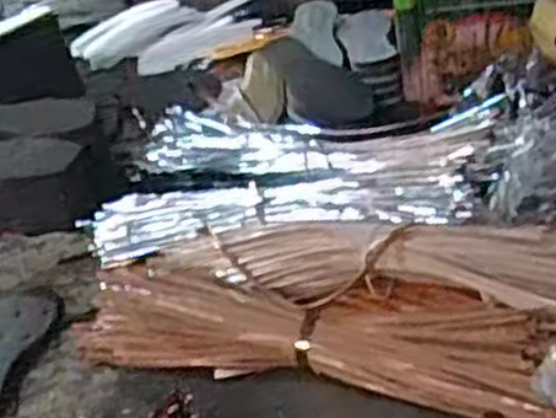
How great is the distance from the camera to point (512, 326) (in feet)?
3.130

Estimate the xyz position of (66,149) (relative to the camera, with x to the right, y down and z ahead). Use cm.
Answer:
(-33.2, -9.4, 146.8)

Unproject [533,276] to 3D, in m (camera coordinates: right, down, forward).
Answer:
(0.279, 0.073, 1.011)

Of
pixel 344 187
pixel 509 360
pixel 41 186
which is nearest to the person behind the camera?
pixel 509 360

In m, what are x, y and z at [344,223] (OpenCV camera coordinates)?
(0.078, 0.017, 1.098)

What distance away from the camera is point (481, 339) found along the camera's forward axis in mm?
956

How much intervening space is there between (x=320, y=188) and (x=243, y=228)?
11.2cm

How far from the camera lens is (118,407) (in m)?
0.986

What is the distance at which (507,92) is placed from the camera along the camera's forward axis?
1.199m

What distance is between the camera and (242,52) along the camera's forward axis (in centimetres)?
164.1

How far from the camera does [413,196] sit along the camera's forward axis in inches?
42.96

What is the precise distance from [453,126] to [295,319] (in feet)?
1.273

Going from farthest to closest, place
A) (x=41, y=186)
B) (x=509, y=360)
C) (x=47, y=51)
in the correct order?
(x=47, y=51), (x=41, y=186), (x=509, y=360)

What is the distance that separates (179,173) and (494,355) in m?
0.570

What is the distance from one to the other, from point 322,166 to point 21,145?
511 mm

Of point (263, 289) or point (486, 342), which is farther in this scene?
point (263, 289)

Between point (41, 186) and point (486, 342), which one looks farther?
point (41, 186)

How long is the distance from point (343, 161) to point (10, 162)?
531 millimetres

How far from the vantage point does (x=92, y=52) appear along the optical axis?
1.717m

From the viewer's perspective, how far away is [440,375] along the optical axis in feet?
3.139

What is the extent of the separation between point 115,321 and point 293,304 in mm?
202

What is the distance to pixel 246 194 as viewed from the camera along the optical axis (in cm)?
119.9

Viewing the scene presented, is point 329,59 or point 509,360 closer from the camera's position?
point 509,360
